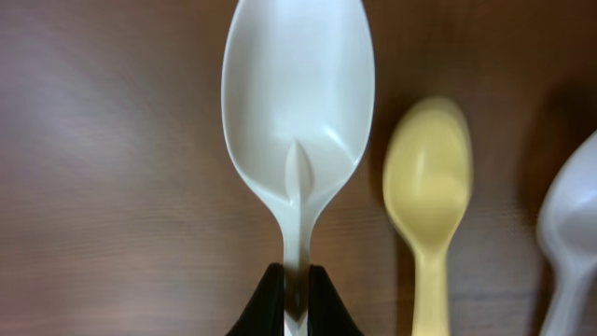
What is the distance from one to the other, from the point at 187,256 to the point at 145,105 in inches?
2.69

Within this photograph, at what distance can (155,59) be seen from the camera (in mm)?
120

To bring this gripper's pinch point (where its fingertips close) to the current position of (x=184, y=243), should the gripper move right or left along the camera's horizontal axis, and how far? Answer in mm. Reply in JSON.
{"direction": "left", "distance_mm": 50}

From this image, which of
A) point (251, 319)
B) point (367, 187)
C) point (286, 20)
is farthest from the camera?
point (367, 187)

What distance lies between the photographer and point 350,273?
0.443 ft

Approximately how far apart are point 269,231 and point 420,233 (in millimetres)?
62

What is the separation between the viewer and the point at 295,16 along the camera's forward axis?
0.10 m

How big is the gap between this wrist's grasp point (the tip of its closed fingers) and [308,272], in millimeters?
12

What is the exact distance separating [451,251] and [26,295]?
201mm

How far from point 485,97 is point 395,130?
0.120ft

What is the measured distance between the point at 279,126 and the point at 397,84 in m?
0.05

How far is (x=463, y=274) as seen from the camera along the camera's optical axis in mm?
133

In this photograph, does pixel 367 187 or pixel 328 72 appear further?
pixel 367 187

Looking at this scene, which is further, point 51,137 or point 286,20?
point 51,137

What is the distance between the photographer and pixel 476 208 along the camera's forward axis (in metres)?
0.13

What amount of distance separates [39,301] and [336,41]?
182 mm

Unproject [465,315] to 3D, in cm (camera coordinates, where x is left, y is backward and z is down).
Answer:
(-7.7, -13.7, 6.8)

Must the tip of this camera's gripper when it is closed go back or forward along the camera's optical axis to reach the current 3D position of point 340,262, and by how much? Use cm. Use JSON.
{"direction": "forward", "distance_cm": 3.9}

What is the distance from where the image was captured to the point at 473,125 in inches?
4.69

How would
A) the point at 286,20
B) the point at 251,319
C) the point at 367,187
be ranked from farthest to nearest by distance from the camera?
the point at 367,187, the point at 286,20, the point at 251,319

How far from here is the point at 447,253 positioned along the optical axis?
131 mm

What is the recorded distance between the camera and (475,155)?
0.399ft

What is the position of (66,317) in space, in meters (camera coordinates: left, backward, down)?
(0.113, -0.148, 0.074)

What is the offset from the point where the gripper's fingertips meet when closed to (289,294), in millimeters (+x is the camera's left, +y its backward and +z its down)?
(2, 7, 2)

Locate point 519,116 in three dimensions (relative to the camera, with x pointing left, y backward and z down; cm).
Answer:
(-8.8, -11.8, -2.0)

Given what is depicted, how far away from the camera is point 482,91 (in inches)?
4.58
